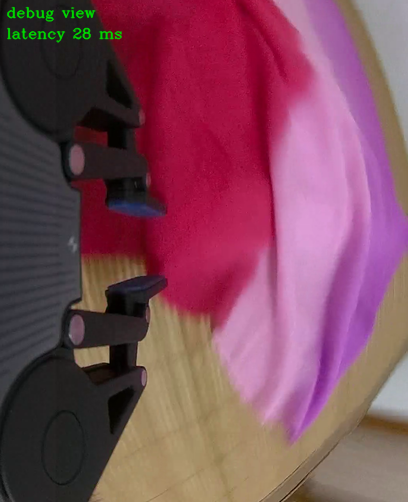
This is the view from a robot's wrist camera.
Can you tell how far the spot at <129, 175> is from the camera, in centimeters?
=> 9.1 cm
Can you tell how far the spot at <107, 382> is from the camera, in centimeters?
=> 7.4 cm
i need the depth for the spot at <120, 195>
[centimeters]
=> 9.8 cm
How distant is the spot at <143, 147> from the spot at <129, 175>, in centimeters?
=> 7.8 cm
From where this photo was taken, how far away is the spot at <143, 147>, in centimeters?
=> 16.0 cm
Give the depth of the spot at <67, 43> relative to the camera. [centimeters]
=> 4.7 cm
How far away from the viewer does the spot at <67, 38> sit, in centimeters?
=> 4.7 cm
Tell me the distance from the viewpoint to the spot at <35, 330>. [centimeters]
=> 4.8 cm
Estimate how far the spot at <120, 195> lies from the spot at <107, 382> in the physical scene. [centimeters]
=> 6.1 cm
